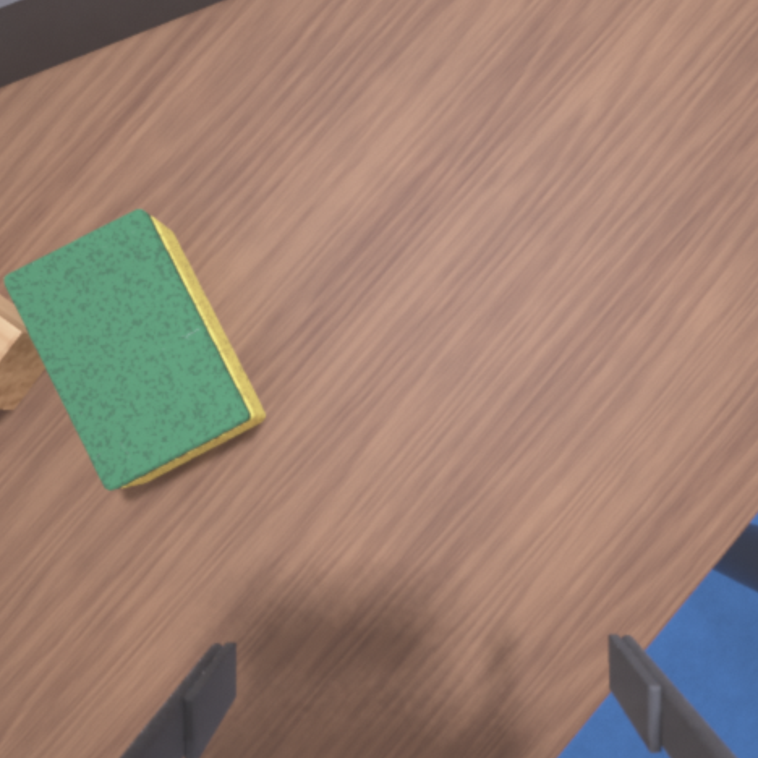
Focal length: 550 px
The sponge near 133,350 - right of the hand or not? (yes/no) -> No.
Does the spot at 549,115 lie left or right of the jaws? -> Right for the spot at 549,115.
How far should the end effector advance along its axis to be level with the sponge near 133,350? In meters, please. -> About 0.096 m.
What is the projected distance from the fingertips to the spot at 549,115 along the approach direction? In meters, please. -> Close to 0.127 m.
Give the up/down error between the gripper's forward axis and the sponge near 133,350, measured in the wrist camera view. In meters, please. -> It's 0.075 m up.
